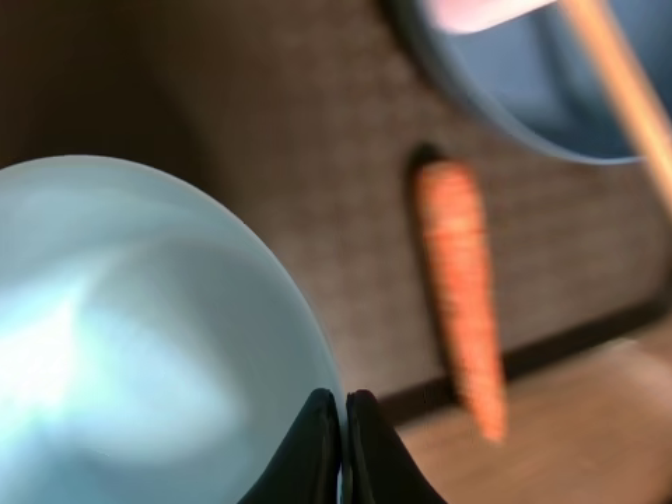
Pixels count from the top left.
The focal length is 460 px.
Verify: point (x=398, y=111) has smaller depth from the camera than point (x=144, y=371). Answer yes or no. No.
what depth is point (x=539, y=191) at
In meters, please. 0.247
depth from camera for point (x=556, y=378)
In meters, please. 0.264
